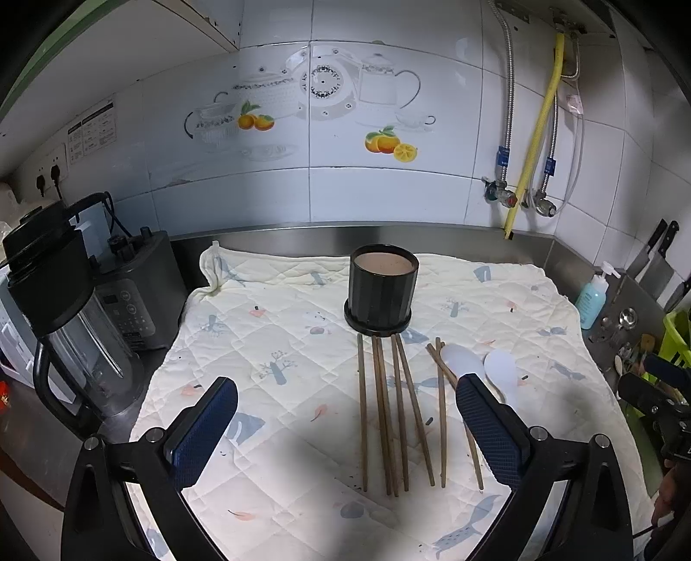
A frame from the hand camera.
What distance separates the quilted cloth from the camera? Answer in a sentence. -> The distance between the lens and the quilted cloth is 218mm.
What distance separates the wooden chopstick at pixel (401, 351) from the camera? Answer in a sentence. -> The distance between the lens and the wooden chopstick at pixel (401, 351) is 385mm.
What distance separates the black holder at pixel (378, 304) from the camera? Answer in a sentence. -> The distance between the lens and the black holder at pixel (378, 304) is 381mm.
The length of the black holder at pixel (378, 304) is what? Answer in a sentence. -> In real life, the black holder at pixel (378, 304) is about 151mm long.
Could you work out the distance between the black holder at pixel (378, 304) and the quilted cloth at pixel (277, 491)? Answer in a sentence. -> The distance separating the black holder at pixel (378, 304) and the quilted cloth at pixel (277, 491) is roughly 278mm.
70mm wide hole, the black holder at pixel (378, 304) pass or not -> no
